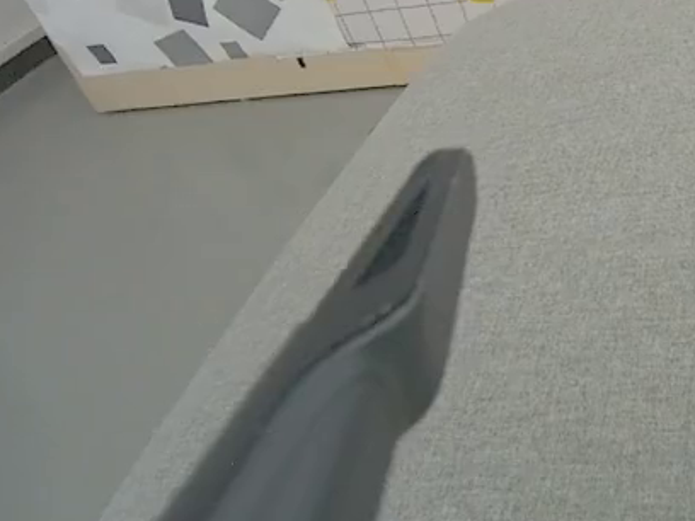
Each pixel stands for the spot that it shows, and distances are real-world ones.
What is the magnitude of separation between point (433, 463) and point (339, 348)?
21.1cm

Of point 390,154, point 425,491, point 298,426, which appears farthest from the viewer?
point 390,154

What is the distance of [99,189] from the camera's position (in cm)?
140.8

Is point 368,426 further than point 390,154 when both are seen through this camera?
No

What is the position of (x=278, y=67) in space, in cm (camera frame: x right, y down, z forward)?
(-10.9, -30.5, 135.7)

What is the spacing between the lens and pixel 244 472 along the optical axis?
0.073 m

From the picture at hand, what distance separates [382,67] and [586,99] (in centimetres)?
90.5

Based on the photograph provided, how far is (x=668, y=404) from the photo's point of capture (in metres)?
0.250

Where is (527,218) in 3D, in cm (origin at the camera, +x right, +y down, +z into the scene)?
(7.2, -1.6, 34.4)

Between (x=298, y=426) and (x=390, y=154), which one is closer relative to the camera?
(x=298, y=426)

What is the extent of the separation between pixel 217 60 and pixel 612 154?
1.138 m

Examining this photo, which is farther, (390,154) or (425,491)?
(390,154)

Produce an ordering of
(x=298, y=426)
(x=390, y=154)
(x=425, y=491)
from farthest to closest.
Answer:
(x=390, y=154) > (x=425, y=491) > (x=298, y=426)

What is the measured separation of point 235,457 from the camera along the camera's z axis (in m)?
0.074

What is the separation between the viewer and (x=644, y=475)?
241mm

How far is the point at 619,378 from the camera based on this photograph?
26.7 centimetres

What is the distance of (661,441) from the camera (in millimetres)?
245

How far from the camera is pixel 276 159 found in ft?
4.143

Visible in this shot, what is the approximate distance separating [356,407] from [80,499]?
0.899 metres

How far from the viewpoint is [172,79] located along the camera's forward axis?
147.8 cm

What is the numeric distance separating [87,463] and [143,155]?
0.612 m

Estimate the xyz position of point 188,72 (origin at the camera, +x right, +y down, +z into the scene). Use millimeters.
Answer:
(-255, -311, 1449)

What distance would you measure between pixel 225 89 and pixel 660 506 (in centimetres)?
129.2
